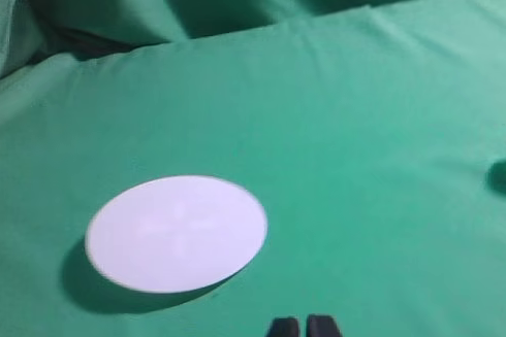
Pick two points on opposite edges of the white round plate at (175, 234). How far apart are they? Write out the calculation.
Actual size ≈ 12.1 cm
Edge pixels: (86, 234), (265, 234)
Size in the image = 265 - 86 = 179 px
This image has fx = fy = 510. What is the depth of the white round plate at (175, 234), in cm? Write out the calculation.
Distance = focal length * actual size / size in the image = 510 * 12.1 / 179 = 34.5 cm
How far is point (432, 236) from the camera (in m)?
0.330
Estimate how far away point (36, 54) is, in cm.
68.0
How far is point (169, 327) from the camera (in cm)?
29.4
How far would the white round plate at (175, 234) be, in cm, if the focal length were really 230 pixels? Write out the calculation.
Distance = focal length * actual size / size in the image = 230 * 12.1 / 179 = 15.5 cm
